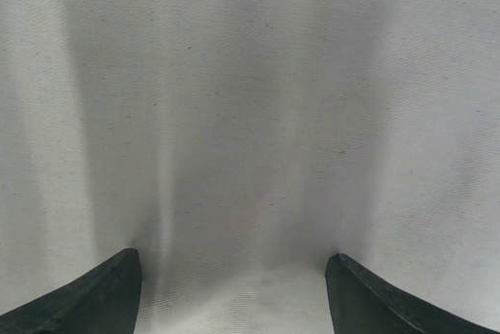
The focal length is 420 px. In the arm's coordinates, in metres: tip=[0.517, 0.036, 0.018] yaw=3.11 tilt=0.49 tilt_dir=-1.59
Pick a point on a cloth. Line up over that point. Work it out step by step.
Cloth: at (241, 123)
Spot straight below the gripper: (232, 261)
Gap right in the image ≈ 0.003 m
Gap up in the image ≈ 0.049 m
Image right, in the arm's axes = (cos(yaw), sin(yaw)) = (cos(3.11), sin(3.11)) = (-1.000, 0.032)
Image up, in the arm's axes = (-sin(yaw), cos(yaw)) = (-0.032, -1.000)
Move = gap right × image right + gap up × image up = 0.003 × (-1.000, 0.032) + 0.049 × (-0.032, -1.000) = (-0.005, -0.049) m
Goal = tip + move = (0.517, 0.036) + (-0.005, -0.049) = (0.512, -0.013) m
Distance to move = √((-0.005)² + (-0.049)²) = 0.049 m
Lined up to begin with (within 0.02 m)? 0.049 ≥ 0.02, so no
